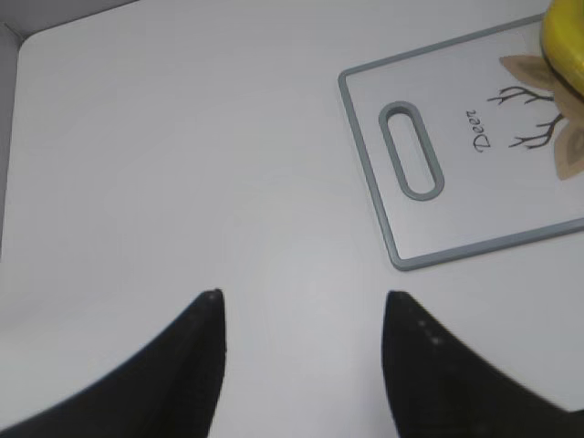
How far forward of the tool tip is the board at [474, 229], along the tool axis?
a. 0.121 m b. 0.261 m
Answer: b
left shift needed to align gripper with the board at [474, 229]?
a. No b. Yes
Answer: a
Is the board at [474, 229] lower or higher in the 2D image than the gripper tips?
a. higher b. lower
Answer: a
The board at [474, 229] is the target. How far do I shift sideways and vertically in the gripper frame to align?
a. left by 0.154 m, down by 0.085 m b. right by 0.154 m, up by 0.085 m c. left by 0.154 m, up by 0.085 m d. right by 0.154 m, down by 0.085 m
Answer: d
